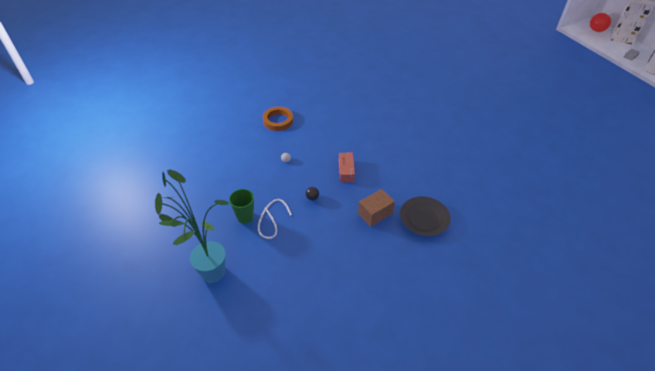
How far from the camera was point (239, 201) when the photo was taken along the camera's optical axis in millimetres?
1371

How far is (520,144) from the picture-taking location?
5.272 ft

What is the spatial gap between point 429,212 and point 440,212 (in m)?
0.032

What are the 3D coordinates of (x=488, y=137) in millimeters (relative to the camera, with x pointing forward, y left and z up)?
(1628, -564, 166)

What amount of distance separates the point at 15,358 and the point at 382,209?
39.11 inches

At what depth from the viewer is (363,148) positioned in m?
1.592

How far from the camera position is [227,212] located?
140.2cm

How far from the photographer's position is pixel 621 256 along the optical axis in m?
1.302

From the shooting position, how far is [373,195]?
54.00 inches

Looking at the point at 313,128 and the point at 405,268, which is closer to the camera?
the point at 405,268

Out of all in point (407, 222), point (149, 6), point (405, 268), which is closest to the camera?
point (405, 268)

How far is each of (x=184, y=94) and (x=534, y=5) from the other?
67.45 inches

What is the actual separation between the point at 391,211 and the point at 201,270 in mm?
569

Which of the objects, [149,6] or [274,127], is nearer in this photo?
[274,127]

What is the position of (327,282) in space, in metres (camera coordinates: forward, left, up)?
(1.245, -0.001, -0.260)

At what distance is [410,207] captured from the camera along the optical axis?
1405 mm

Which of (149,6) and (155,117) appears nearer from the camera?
(155,117)

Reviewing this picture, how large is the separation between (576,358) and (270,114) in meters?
1.197

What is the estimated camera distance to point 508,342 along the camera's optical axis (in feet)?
3.723

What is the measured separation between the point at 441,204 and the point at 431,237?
0.120 meters

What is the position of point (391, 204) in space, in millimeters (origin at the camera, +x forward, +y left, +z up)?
(1356, -186, -55)

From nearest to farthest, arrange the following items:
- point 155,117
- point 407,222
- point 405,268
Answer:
point 405,268 → point 407,222 → point 155,117

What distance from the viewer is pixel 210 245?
4.019 ft
